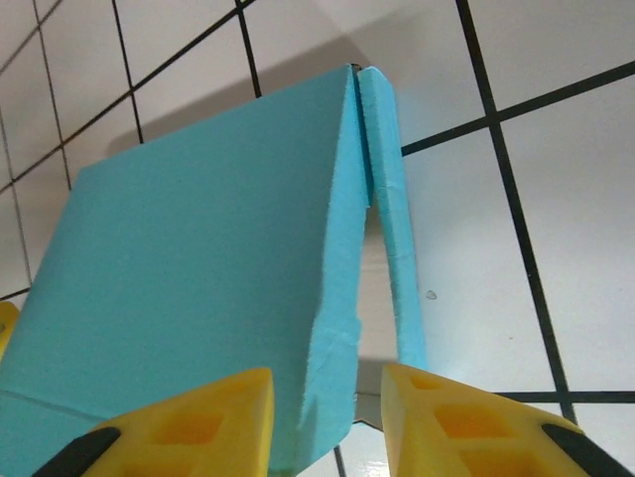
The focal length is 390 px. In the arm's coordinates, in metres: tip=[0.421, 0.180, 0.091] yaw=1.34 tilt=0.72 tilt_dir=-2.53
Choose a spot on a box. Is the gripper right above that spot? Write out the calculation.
Box: pixel (198, 258)
Spot straight below the gripper: (413, 334)
Offset right in the picture ≈ -0.068 m
Offset up in the picture ≈ 0.029 m
Picture right, in the arm's axes = (cos(yaw), sin(yaw)) = (cos(1.34), sin(1.34)) = (0.229, 0.973)
Picture up, in the arm's axes = (-sin(yaw), cos(yaw)) = (-0.973, 0.229)
Move = offset right * picture right + offset up * picture up = -0.068 * (0.229, 0.973) + 0.029 * (-0.973, 0.229) = (-0.044, -0.060) m
Target = tip + move = (0.421, 0.180) + (-0.044, -0.060) = (0.377, 0.120) m
Distance to move = sqrt((-0.044)^2 + (-0.060)^2) = 0.074 m
Lined up (within 0.02 m)? 0.074 >= 0.02, so no
